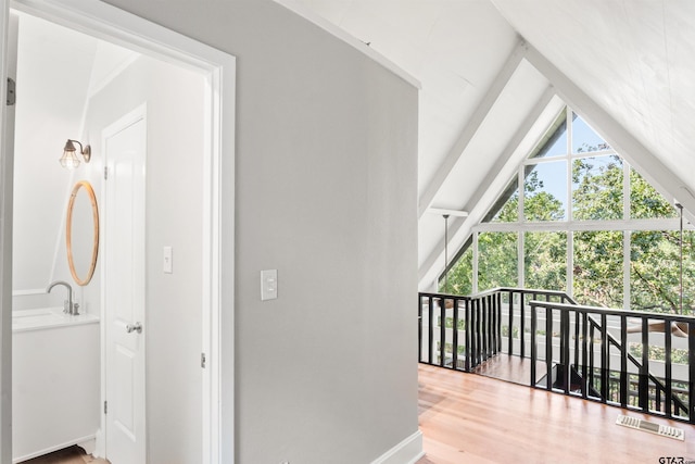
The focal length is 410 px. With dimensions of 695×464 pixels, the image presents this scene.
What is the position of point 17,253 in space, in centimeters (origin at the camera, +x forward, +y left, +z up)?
(297, 242, -16)

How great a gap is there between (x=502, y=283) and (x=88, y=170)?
609cm

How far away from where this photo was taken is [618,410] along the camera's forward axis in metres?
3.32

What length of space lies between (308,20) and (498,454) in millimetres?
2774

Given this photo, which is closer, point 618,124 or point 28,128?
point 28,128

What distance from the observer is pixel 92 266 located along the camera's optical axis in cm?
278

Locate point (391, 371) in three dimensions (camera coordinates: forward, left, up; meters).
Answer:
(2.43, -0.26, -0.83)

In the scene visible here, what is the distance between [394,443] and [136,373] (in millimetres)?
1550

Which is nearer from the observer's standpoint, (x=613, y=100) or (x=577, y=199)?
(x=613, y=100)

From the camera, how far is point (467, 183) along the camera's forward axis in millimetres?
6000

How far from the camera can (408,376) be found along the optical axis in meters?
2.60

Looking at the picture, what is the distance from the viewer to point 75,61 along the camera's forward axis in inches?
104

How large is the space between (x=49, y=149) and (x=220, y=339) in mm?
2421

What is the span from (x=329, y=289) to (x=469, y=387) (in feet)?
8.35

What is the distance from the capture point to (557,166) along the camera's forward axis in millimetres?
6422

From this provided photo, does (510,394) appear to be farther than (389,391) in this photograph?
Yes

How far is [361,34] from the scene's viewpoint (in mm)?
3029

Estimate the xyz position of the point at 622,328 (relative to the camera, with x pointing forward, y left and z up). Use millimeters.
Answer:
(3428, -2327, -817)

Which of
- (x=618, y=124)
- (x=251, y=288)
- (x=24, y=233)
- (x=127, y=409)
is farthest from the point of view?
(x=618, y=124)

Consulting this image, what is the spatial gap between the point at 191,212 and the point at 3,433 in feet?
3.27

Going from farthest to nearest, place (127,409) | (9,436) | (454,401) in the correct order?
(454,401), (127,409), (9,436)

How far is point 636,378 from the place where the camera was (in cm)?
540

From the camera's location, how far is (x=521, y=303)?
4.83 metres
